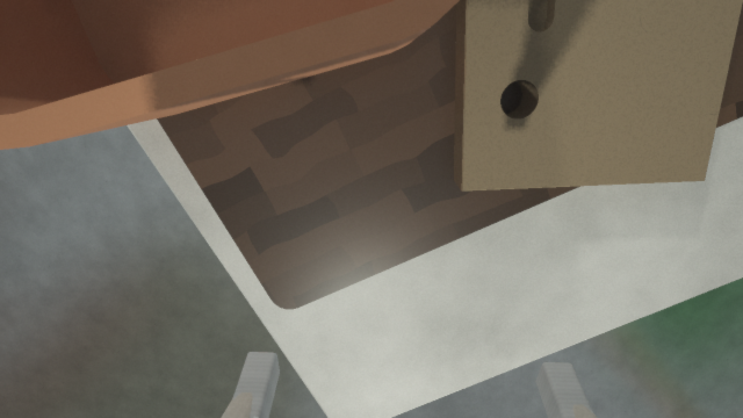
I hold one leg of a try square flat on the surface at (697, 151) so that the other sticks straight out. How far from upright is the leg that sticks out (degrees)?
0
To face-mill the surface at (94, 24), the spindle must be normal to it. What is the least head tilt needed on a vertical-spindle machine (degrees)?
0
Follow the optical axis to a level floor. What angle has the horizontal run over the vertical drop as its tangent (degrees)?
18
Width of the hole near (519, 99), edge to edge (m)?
0.015
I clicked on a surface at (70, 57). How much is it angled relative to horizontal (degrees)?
90
